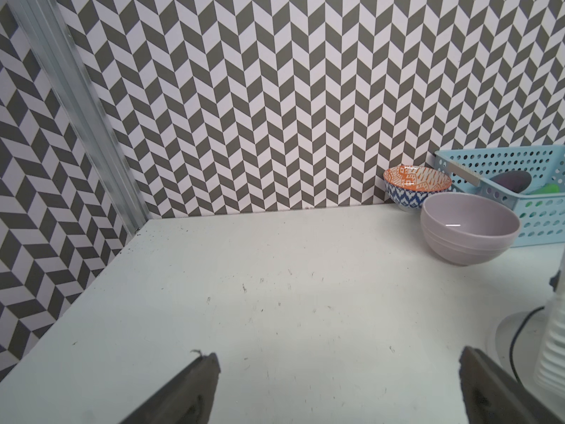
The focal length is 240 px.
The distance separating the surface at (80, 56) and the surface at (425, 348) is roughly 584 mm.
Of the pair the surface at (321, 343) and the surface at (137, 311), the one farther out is the surface at (137, 311).
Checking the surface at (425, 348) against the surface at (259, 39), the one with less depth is the surface at (425, 348).
